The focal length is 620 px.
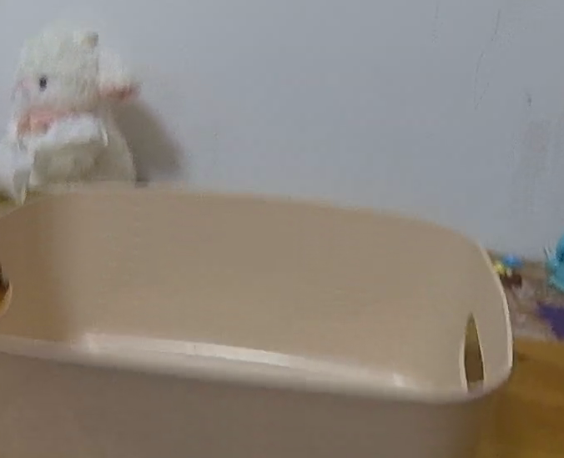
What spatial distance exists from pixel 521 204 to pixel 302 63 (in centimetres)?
28.2

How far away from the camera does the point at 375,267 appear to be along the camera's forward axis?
0.393 metres

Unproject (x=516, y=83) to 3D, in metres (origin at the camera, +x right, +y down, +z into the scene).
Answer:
(0.236, -0.164, 0.614)

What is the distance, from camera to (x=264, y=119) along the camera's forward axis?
690 millimetres

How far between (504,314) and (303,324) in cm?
17.3

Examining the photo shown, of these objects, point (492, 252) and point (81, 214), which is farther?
point (492, 252)

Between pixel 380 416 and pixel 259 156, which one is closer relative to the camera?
pixel 380 416

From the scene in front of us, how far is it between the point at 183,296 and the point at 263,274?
0.194ft

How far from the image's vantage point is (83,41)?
62.0 centimetres

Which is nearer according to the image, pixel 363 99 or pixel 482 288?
pixel 482 288

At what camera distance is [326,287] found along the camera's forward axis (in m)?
0.403

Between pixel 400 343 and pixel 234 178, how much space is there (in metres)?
0.374

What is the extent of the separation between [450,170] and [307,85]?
179 millimetres

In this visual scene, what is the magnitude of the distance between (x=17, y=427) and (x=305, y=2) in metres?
0.531

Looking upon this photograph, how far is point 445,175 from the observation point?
2.179 feet

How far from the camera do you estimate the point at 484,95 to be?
62.8 cm

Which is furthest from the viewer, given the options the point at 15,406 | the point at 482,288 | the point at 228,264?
the point at 228,264

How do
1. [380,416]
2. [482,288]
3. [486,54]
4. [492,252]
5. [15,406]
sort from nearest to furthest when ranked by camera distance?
1. [380,416]
2. [15,406]
3. [482,288]
4. [486,54]
5. [492,252]

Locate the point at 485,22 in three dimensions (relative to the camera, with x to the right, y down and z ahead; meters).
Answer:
(0.199, -0.224, 0.602)

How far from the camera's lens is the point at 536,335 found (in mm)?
491

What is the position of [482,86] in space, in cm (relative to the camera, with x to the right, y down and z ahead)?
(20.3, -15.8, 62.4)

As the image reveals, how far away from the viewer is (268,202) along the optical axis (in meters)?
0.398

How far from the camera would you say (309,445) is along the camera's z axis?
0.212 m
